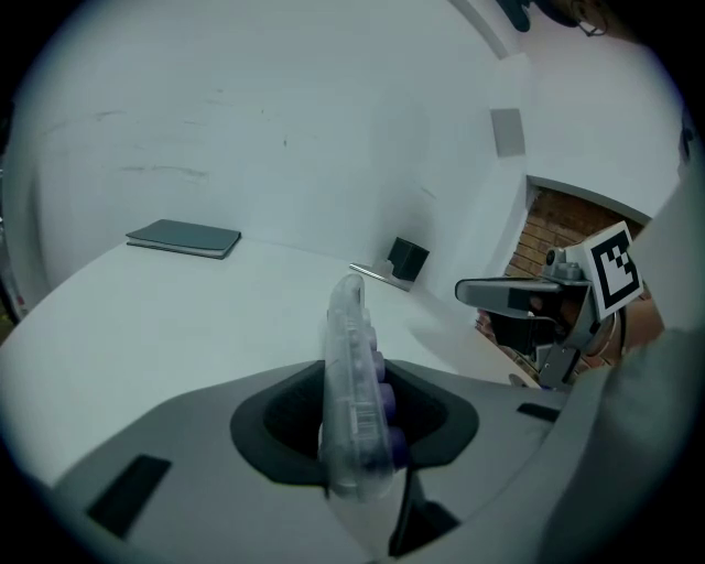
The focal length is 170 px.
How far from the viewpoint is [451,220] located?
25.40 inches

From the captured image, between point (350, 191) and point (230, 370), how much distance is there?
477 millimetres

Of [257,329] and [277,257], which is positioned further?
[277,257]

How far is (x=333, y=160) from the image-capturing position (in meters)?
0.38

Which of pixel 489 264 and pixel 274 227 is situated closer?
pixel 274 227

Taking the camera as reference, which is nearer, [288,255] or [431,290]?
[288,255]

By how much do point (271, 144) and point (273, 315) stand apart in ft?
1.30

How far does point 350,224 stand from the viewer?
488 millimetres

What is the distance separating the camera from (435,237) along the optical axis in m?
0.65

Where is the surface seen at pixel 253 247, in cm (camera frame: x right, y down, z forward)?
(-24.4, -8.3, 36.7)

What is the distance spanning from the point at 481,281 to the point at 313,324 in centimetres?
21.5

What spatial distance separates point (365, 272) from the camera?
1.577 ft

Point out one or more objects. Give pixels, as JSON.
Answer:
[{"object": "clear-cased calculator", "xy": [350, 387]}]

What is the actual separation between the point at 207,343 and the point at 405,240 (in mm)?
593

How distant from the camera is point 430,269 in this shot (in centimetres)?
73.2

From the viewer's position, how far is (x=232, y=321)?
17.1 cm

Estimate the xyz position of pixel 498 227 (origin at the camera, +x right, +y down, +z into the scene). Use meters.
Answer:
(0.672, -0.251, 0.612)

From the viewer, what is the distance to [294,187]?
38.1 centimetres
